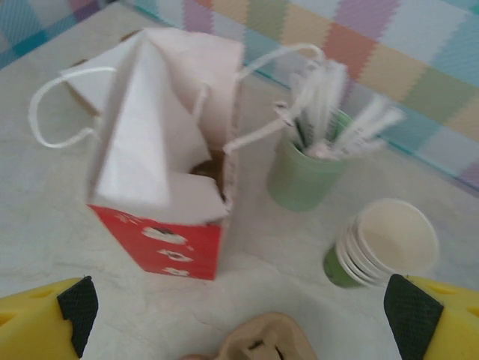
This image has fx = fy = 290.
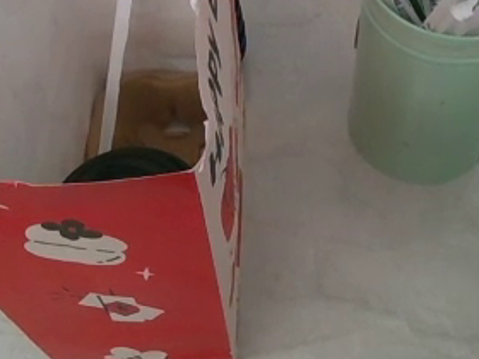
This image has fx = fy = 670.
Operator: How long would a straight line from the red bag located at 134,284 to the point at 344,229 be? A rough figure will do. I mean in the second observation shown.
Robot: As the crow flies, the red bag located at 134,284 to the point at 344,229 is 0.21 m.
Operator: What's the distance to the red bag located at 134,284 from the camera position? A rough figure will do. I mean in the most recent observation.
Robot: The camera depth at the red bag located at 134,284 is 0.30 m.
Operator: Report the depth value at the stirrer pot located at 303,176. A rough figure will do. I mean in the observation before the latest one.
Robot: The image puts the stirrer pot located at 303,176 at a depth of 0.43 m.
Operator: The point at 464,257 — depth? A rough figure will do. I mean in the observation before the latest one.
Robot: The point at 464,257 appears at a camera distance of 0.50 m.
